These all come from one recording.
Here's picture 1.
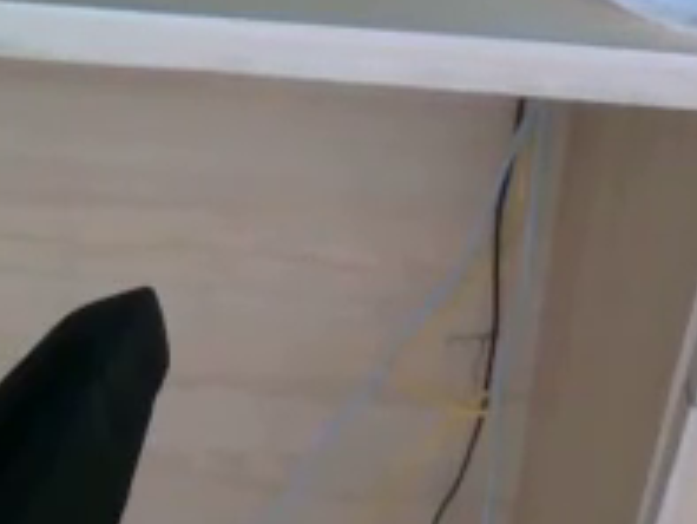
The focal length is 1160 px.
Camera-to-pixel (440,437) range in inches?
42.8 inches.
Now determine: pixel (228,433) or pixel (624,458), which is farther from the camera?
Pixel (228,433).
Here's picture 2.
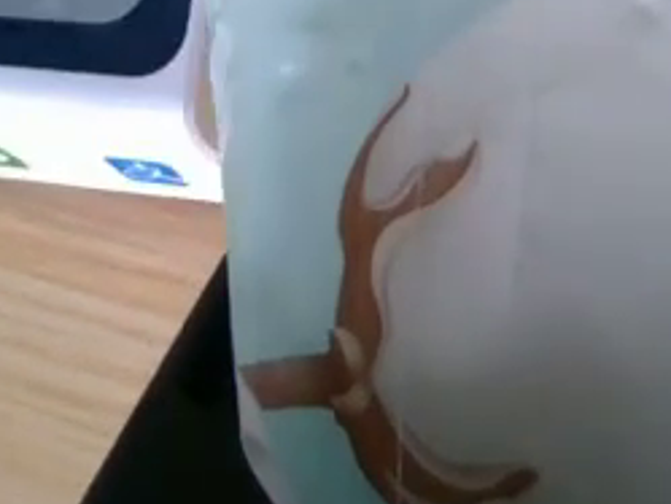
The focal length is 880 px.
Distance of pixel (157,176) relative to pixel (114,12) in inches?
1.8 inches.
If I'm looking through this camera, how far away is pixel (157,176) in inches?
9.1 inches.
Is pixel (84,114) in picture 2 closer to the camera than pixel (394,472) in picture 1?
Yes.
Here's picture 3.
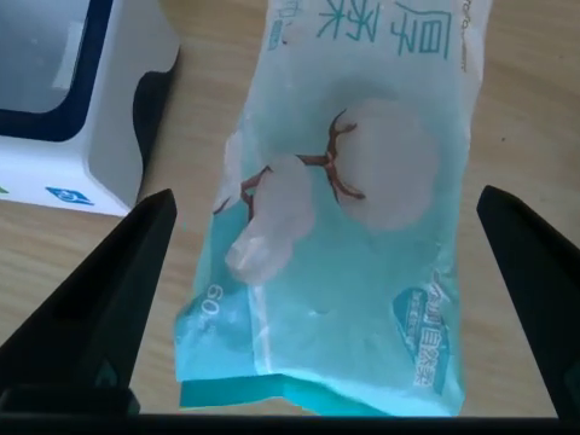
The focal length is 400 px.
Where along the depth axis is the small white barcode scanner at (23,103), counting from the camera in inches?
6.8 inches.
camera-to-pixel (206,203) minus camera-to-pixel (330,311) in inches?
3.6 inches.
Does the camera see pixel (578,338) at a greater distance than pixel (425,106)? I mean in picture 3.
No.
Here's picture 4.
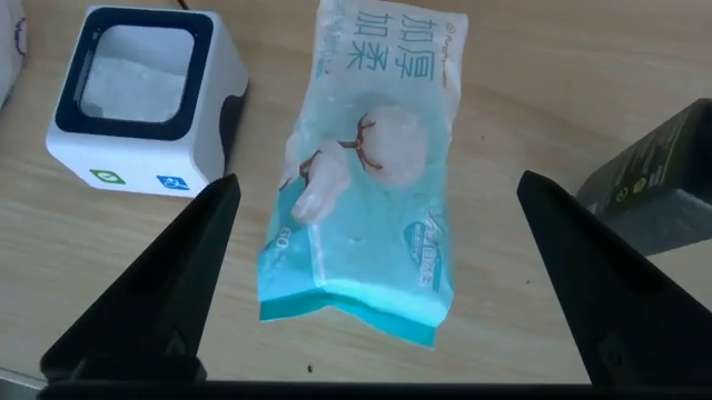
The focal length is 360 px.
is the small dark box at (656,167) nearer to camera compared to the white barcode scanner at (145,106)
Yes.
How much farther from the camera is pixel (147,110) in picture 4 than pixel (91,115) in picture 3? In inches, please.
2.3 inches.
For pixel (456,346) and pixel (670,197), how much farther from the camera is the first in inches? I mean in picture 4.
3.0 inches.
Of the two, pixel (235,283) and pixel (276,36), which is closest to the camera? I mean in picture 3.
Pixel (235,283).
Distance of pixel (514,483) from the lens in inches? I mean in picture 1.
42.7 inches.
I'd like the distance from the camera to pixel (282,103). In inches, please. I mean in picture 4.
11.6 inches.
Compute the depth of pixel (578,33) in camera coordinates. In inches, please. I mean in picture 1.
13.4 inches.
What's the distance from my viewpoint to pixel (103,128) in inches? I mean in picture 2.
8.1 inches.
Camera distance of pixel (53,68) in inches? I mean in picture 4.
12.1 inches.
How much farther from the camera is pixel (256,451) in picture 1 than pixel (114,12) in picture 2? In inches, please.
36.3 inches.
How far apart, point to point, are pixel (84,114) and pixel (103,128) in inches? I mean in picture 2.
0.2 inches.
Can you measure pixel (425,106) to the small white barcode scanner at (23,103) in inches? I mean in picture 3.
6.6 inches.
